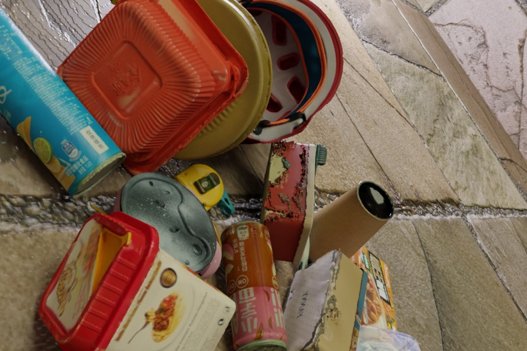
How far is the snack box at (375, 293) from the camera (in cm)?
85.0
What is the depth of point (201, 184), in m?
0.69
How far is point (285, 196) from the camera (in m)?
0.72
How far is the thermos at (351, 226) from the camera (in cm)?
79.4
